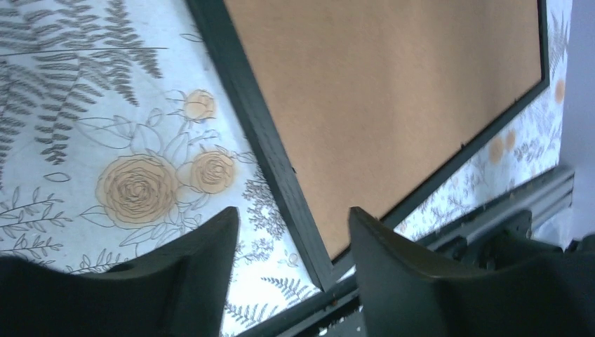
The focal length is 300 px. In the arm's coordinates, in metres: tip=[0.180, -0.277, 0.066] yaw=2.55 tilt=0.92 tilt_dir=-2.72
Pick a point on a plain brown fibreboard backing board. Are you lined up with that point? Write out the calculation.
Plain brown fibreboard backing board: pixel (389, 75)
Going straight down, the gripper lands at: (244, 191)
Offset right in the picture ≈ 0.128 m
Offset up in the picture ≈ 0.084 m
Picture right, in the arm's axes = (cos(yaw), sin(yaw)) = (cos(2.55), sin(2.55)) = (-0.830, 0.558)
Picture up, in the arm's axes = (-sin(yaw), cos(yaw)) = (-0.558, -0.830)
Move = offset right × picture right + offset up × picture up = 0.128 × (-0.830, 0.558) + 0.084 × (-0.558, -0.830) = (-0.153, 0.002) m
Goal = tip + move = (0.180, -0.277) + (-0.153, 0.002) = (0.027, -0.275) m
Length of the move = √((-0.153)² + 0.002²) = 0.153 m
Lined up (within 0.02 m)? 0.153 ≥ 0.02, so no
